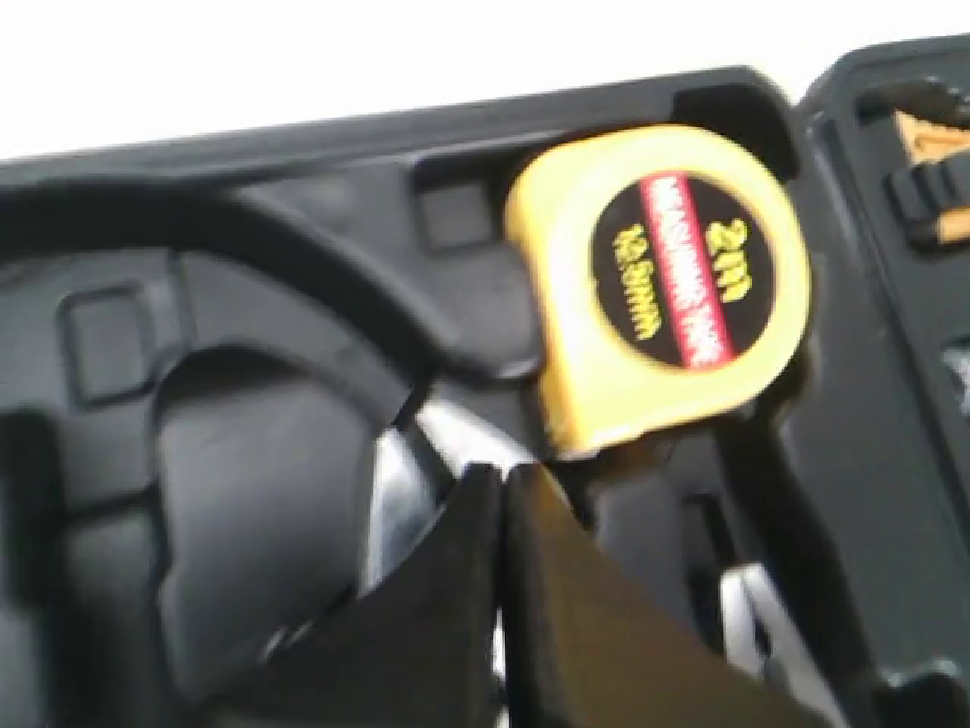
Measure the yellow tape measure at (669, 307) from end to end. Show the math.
Real size ≈ 5.3 cm
Edge pixels: (630, 131), (694, 419)
Size in pixels = √((694 − 630)² + (419 − 131)²) = 295 px
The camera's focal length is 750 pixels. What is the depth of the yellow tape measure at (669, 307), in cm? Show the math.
Distance = focal length × real size / size in pixels = 750 × 5.3 / 295 = 13.5 cm
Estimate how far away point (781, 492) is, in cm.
13.9
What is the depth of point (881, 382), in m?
0.146
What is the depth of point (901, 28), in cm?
19.3
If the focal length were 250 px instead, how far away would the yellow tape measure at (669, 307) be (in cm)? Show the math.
Distance = focal length × real size / size in pixels = 250 × 5.3 / 295 = 4.5 cm
